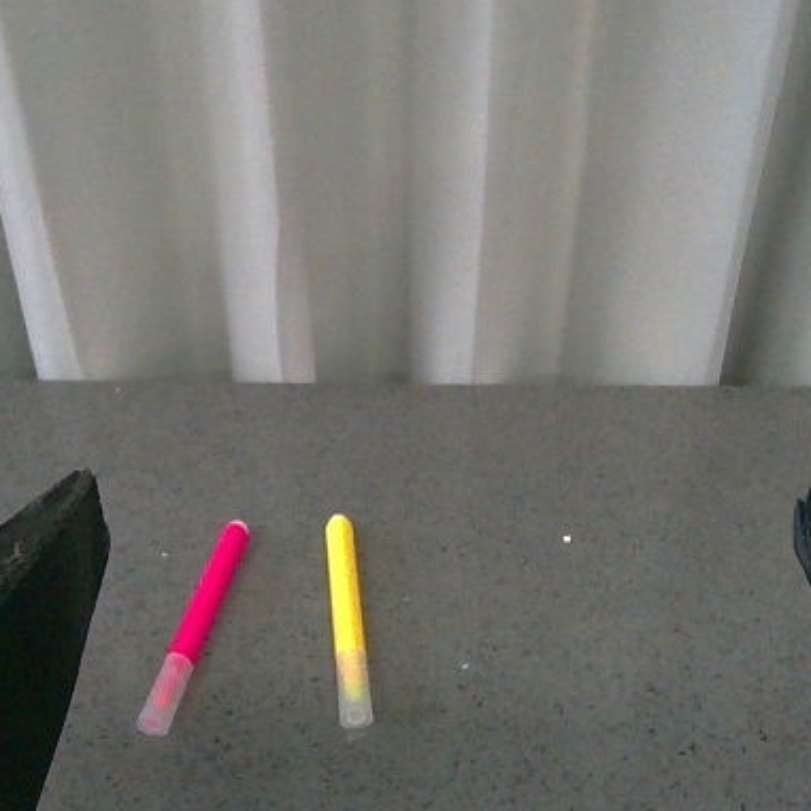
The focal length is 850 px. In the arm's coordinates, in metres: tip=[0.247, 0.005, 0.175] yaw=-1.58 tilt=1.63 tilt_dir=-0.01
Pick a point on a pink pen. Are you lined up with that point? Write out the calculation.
Pink pen: at (186, 650)
Spot straight below the gripper: below the picture
Gap right in the picture ≈ -0.109 m
Gap up in the picture ≈ 0.220 m
Picture right, in the arm's axes = (cos(yaw), sin(yaw)) = (cos(-1.58), sin(-1.58)) = (-0.009, -1.000)
Picture up, in the arm's axes = (-sin(yaw), cos(yaw)) = (1.000, -0.009)
Move = gap right × picture right + gap up × picture up = -0.109 × (-0.009, -1.000) + 0.220 × (1.000, -0.009) = (0.221, 0.107) m
Target = tip + move = (0.247, 0.005) + (0.221, 0.107) = (0.468, 0.112) m
Distance to move = √(0.221² + 0.107²) = 0.246 m
Lined up (within 0.02 m)? 0.246 ≥ 0.02, so no
